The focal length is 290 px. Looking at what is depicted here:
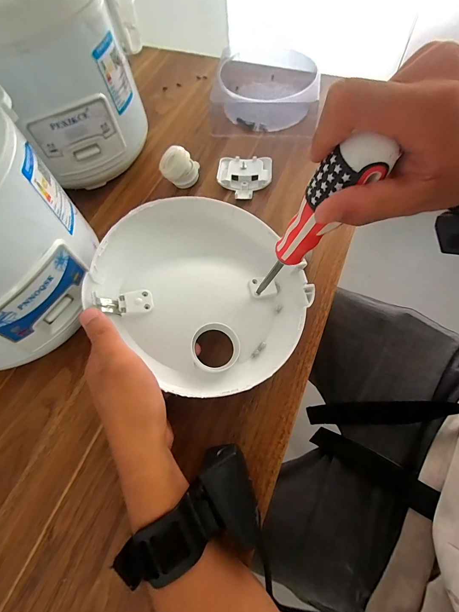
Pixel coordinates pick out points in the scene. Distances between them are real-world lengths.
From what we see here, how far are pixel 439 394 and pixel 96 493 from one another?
44.3 centimetres

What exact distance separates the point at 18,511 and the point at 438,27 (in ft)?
4.739

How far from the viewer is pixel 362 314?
1.612ft

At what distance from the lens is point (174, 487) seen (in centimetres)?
20.1

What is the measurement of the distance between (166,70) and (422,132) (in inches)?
24.71

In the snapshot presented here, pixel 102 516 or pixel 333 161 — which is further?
pixel 102 516

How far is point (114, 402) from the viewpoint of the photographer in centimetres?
21.1

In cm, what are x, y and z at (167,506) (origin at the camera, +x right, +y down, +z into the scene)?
(-4.0, 13.2, 18.9)

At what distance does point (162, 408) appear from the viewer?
0.222 metres

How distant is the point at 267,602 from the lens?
0.203m

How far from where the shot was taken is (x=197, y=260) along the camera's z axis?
0.329 m

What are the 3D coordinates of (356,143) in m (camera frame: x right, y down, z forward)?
(0.063, -0.080, 0.146)

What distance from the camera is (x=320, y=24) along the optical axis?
0.976 m

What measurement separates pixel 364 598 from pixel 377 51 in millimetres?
1418

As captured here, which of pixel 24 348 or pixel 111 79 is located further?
pixel 111 79

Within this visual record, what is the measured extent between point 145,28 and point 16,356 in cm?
149.1

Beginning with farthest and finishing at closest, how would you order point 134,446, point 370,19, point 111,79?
point 370,19
point 111,79
point 134,446

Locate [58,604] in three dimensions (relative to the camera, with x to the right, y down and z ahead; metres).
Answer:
(-0.137, 0.241, 0.231)

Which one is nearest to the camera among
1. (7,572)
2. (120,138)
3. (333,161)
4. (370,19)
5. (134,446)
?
(333,161)

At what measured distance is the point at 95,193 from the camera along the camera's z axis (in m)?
0.446

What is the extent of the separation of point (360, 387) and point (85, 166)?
508 millimetres

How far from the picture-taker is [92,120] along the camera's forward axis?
364 millimetres

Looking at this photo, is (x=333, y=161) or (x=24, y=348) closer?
(x=333, y=161)
